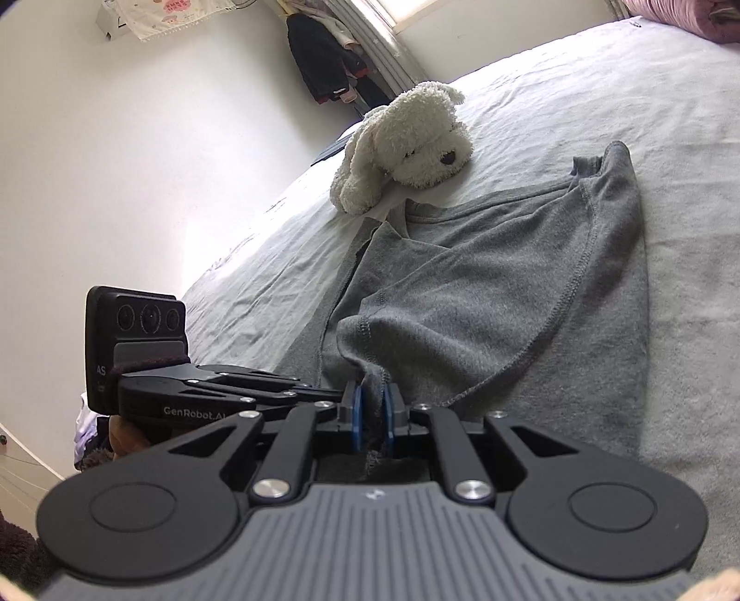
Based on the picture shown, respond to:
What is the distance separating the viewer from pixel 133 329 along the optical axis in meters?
0.19

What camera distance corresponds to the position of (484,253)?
0.741 ft

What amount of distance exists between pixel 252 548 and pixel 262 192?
209.2 cm

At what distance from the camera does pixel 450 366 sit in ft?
0.50

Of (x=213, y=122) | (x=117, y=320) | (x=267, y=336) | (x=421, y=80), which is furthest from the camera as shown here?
(x=421, y=80)

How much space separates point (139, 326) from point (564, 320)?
0.26 metres

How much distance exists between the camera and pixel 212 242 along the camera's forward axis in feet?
5.52

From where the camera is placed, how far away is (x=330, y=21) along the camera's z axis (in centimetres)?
175.3

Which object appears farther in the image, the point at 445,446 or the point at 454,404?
the point at 454,404

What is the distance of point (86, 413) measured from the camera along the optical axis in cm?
53.4

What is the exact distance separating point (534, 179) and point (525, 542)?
295 mm

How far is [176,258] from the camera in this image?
60.86 inches

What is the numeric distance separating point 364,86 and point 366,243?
2358 mm

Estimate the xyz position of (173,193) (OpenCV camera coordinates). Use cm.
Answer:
(-104.4, -59.3, 152.0)

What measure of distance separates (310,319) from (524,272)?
0.646 ft

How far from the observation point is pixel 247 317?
0.46 meters

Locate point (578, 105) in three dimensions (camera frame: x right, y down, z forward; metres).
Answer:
(0.259, -0.252, 0.318)

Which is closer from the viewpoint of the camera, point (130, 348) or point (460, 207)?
point (130, 348)

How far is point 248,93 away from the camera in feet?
5.89

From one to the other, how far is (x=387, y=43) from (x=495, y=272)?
2364 millimetres

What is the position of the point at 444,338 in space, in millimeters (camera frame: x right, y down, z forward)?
(36, 16, 169)

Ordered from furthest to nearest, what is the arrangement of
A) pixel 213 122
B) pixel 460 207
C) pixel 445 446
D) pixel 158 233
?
pixel 213 122 > pixel 158 233 > pixel 460 207 > pixel 445 446

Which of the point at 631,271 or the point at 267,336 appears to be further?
the point at 267,336
